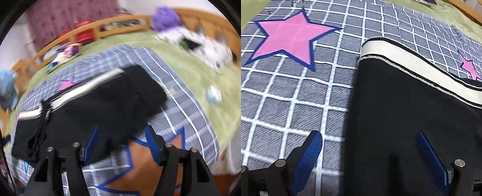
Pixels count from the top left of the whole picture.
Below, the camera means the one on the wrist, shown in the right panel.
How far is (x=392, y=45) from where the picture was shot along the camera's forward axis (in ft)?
0.678

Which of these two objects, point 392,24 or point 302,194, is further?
point 392,24

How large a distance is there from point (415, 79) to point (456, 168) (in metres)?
0.158

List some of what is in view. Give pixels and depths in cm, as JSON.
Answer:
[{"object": "grey grid bedspread", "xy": [263, 94], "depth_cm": 16.6}]

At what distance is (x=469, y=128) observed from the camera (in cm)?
20.2

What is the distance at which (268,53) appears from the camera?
203mm

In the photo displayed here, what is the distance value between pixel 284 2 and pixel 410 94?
0.365m

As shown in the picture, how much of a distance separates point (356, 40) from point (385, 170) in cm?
22.5

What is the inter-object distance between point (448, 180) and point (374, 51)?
178 millimetres

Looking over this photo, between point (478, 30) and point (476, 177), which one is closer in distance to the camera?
point (476, 177)

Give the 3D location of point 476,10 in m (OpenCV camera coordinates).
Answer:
(1.280, -0.979, 1.082)

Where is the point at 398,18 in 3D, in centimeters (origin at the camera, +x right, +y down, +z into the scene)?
(10.2, -22.1, 37.0)

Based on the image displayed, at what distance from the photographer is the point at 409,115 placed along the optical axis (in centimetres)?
17.5

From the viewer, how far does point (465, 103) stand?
8.90 inches

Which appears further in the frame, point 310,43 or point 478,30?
point 478,30

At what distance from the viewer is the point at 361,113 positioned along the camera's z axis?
15.9 centimetres

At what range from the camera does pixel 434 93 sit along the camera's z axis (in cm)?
21.0

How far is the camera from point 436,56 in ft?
1.064
